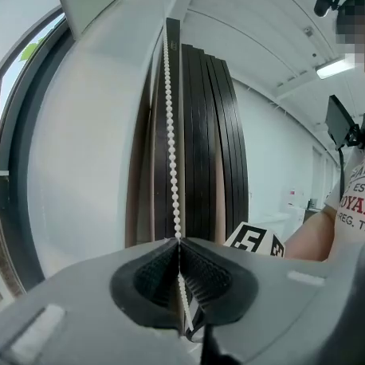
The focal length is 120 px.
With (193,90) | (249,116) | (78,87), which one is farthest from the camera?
(249,116)

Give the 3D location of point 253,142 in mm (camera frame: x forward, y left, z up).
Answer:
(1571, -1041, 580)

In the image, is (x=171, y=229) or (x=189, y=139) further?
(x=189, y=139)

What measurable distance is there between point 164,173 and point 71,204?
0.225m

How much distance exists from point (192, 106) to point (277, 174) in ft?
6.667

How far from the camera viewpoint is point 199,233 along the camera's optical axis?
1.465ft

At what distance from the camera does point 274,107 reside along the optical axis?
1731 millimetres

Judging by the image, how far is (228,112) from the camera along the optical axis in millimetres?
455

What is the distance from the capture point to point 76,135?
194mm

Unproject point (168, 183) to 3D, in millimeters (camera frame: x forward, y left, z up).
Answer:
(294, 34, -3)

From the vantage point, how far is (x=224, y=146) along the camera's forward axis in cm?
45.4

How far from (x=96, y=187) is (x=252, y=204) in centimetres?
181.2

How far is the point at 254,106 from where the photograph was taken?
5.192ft

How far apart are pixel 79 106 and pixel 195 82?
0.425 m

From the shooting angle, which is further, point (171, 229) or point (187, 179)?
point (187, 179)

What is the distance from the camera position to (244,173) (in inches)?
19.44

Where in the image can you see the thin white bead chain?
[171, 123]

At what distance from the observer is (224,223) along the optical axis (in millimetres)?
480
